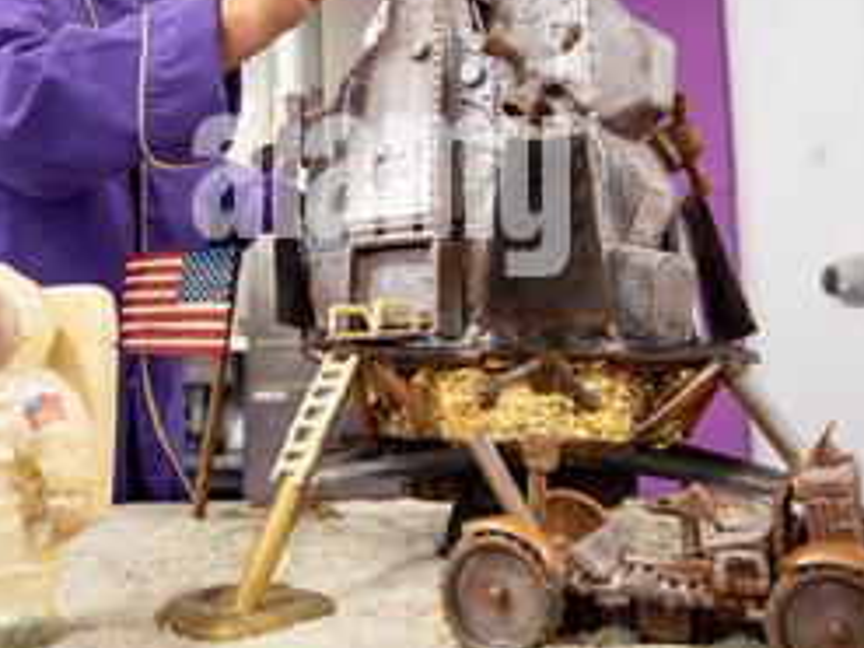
Let me know the length of the gold foil. Report lengths in m. Reply in plain English. -> Roughly 0.283 meters at its longest.
depth from camera for the chocolate astronaut figure
Report lengths in m. Reply in plain English. -> About 0.708 meters from the camera.
What distance separates the gold foil from the camera? Report lengths in m. Reply in plain English. -> About 0.923 meters from the camera.
